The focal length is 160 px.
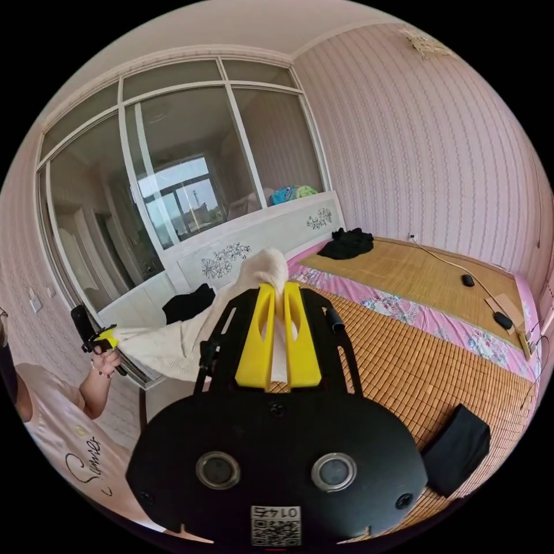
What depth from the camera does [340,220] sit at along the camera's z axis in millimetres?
1664

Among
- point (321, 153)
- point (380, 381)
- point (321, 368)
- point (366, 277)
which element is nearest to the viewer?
point (321, 368)

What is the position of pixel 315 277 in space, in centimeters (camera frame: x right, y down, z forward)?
(27.5, -3.4, 113.5)

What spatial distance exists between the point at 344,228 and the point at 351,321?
1337 millimetres

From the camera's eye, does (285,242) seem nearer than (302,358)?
No

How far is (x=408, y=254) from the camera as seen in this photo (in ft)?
3.422

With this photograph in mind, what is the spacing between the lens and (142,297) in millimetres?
1030

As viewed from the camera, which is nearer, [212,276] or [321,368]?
[321,368]

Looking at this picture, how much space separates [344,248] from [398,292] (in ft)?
2.185

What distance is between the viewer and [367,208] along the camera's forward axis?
4.628 feet

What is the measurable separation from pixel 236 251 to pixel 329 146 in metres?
1.415

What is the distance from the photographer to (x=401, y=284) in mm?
816

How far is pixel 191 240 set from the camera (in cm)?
101.7

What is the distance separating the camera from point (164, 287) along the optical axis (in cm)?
110.4

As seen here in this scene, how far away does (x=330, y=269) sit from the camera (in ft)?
3.841

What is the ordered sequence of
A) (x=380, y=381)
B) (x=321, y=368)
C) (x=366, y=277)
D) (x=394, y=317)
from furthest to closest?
(x=366, y=277)
(x=394, y=317)
(x=380, y=381)
(x=321, y=368)

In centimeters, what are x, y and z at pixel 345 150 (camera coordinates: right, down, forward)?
(66.3, -126.5, 118.2)

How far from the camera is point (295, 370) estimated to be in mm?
62

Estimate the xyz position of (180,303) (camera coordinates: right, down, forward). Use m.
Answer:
(-0.510, 0.112, 0.767)

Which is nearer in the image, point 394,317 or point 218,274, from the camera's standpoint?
point 394,317

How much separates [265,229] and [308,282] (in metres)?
0.552

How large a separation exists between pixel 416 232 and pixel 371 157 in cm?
79.6

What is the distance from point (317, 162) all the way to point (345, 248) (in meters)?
0.996
